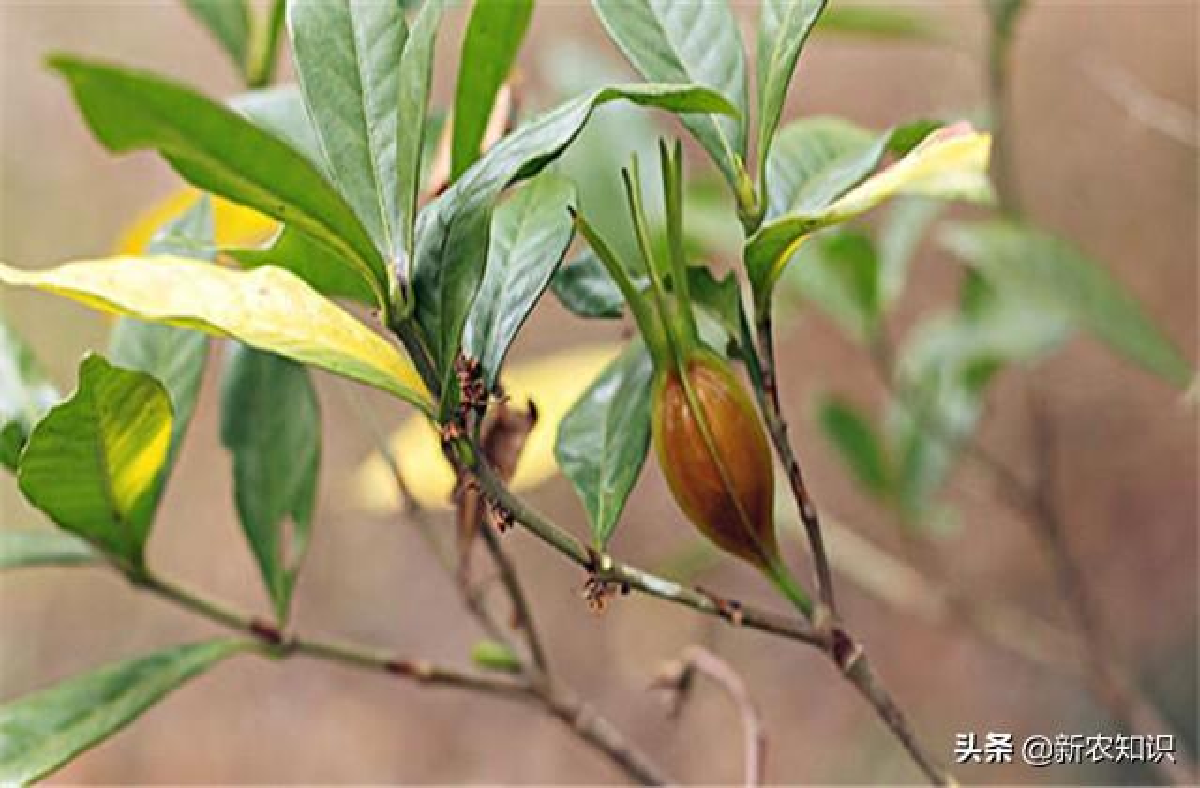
How far back from the lens is the unripe gardenia fruit @ (717, 458)?
~26.8 cm
Length of the unripe gardenia fruit @ (717, 458) (longest side)?
~2.5 cm
What does the unripe gardenia fruit @ (717, 458) measure across?
~1.2 cm
If I'm looking through this camera, how far away is the stem @ (636, 573)?
~26.8 cm
Please give distance of the unripe gardenia fruit @ (717, 458) from the stem @ (636, 573).
~1.6 cm
From this photo, how wide is the stem @ (636, 573)?
~0.2 cm
